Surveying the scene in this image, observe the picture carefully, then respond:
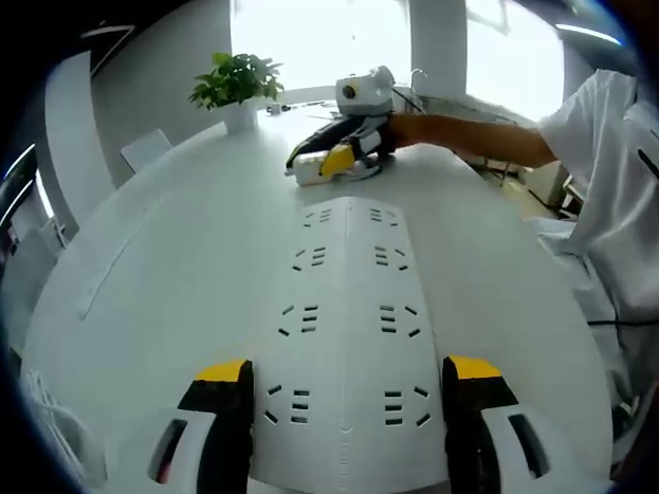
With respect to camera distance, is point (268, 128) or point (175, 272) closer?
point (175, 272)

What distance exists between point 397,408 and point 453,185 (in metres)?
0.296

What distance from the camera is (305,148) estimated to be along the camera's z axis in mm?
299

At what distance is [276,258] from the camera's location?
7.48 inches

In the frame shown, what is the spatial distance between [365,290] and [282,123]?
81.4cm

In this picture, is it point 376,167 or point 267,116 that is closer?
point 376,167

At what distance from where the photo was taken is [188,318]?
0.485ft

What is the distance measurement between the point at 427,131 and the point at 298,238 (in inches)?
11.71

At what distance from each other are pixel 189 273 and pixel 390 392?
19.8cm

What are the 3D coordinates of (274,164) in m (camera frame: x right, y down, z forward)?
(-0.098, -0.147, 0.371)

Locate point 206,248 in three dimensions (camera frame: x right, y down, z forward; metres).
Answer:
(-0.130, 0.000, 0.212)

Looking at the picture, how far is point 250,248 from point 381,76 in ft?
0.949

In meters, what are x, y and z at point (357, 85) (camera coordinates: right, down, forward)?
(0.034, -0.227, 0.252)

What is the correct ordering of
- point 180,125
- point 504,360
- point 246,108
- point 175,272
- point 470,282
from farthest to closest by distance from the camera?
point 180,125 > point 246,108 > point 175,272 > point 470,282 > point 504,360

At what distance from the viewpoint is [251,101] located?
2.175ft

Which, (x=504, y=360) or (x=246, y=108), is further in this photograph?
(x=246, y=108)

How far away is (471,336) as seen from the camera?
0.118m

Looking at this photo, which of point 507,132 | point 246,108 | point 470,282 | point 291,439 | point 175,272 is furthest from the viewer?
point 246,108

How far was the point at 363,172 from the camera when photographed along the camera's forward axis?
0.293m

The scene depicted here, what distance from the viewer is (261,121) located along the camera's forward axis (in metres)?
0.882

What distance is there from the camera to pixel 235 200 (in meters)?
0.283

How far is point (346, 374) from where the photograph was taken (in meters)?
0.086

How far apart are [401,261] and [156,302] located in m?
0.219
